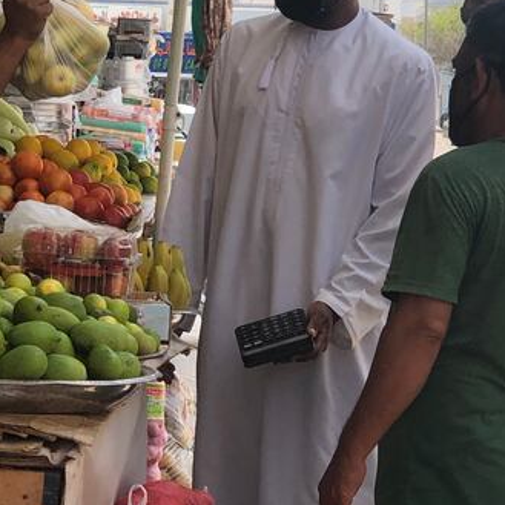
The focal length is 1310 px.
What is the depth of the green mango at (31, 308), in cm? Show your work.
Edge pixels: (13, 308), (45, 308)
Real span: about 7.1 cm
Apparent span = 45 - 13 = 32 px
Distance = focal length * real span / apparent span = 1310 * 7.1 / 32 = 290.7 cm
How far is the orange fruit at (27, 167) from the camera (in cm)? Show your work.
Edge pixels: (11, 165), (43, 165)
Real span: about 13.6 cm
Apparent span = 43 - 11 = 32 px
Distance = focal length * real span / apparent span = 1310 * 13.6 / 32 = 556.8 cm
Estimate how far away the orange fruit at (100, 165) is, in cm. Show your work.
Edge pixels: (85, 165), (116, 165)
Real span: about 15.2 cm
Apparent span = 116 - 85 = 31 px
Distance = focal length * real span / apparent span = 1310 * 15.2 / 31 = 642.3 cm
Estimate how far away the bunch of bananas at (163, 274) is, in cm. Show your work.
Edge pixels: (174, 246), (174, 309)
Real span: about 19.9 cm
Apparent span = 309 - 246 = 63 px
Distance = focal length * real span / apparent span = 1310 * 19.9 / 63 = 413.8 cm
